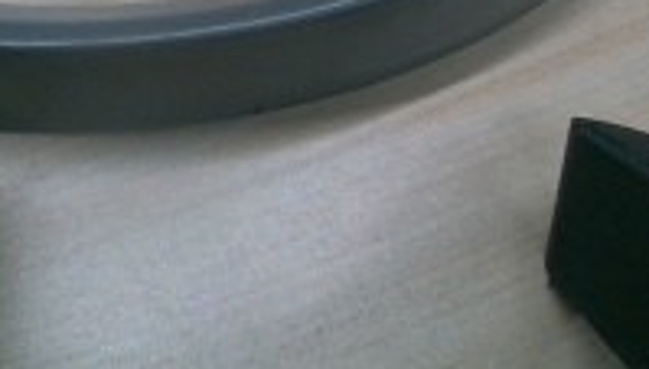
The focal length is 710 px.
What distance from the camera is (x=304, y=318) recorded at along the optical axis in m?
0.10

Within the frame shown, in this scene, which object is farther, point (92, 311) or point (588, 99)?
point (588, 99)

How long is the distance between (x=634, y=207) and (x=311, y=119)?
0.05m

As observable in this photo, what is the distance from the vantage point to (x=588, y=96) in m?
0.12

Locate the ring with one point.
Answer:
[119,57]

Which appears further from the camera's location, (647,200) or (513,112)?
(513,112)

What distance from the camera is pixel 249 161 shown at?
0.357 feet

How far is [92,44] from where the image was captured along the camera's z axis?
0.09m

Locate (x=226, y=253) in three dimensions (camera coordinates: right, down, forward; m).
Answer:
(-0.014, 0.010, 0.103)

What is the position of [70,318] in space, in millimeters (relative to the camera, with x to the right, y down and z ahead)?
(-35, 19, 95)

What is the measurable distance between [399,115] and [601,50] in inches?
1.51

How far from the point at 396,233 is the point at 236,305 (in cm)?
2.6

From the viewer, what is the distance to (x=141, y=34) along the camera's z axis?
8.9cm

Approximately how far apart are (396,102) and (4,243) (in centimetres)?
6.5

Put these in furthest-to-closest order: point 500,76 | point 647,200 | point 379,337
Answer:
point 500,76, point 379,337, point 647,200

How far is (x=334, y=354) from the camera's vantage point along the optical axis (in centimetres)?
10.0

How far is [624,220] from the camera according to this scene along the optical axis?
3.33 inches

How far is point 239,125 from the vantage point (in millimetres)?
111
